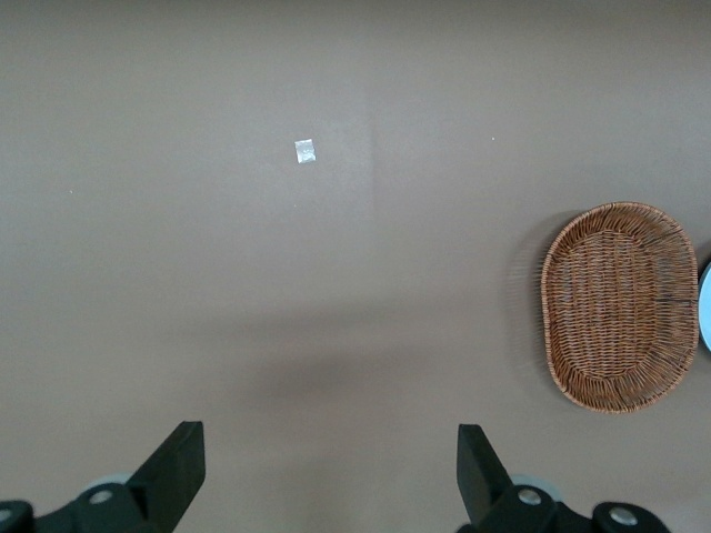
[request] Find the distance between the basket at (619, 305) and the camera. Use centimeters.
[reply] 63.2 cm
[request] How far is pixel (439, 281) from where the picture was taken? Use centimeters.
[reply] 61.6 cm
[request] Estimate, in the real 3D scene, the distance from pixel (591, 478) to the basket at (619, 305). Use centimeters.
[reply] 26.7 cm
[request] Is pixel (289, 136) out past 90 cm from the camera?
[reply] no
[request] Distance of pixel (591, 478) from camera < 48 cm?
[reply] no
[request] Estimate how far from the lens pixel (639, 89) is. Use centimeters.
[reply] 60.4 cm
